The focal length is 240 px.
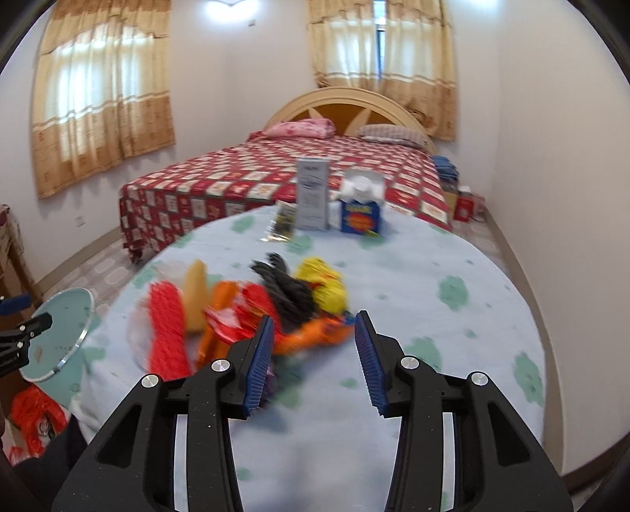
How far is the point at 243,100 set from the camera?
2519 mm

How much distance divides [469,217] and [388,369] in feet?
8.263

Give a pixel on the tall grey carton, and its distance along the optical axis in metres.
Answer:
[313,194], 0.409 metres

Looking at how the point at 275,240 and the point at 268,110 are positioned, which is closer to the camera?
the point at 275,240

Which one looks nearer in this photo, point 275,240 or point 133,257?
point 275,240

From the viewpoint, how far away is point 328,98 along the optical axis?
215.9 centimetres

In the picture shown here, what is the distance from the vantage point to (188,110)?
2064 mm

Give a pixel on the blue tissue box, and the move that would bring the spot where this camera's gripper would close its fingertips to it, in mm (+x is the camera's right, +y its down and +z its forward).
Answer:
[360,215], offset (83, -111, 277)

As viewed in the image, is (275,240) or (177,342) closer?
(177,342)

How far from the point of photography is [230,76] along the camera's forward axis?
94.16 inches

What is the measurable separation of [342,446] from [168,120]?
2.742 metres

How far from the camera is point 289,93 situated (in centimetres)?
230.0

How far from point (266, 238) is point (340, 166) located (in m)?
0.645

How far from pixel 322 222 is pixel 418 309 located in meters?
0.237

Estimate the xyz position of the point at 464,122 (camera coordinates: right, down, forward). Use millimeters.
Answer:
(1482, -1324, 1751)

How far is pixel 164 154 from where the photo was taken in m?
2.024

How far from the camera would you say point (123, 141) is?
1465mm

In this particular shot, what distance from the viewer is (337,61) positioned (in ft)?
6.321

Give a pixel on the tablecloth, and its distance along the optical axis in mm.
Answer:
[453, 327], 232 mm

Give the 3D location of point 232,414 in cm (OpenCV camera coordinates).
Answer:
(-2.5, 4.9, 6.3)
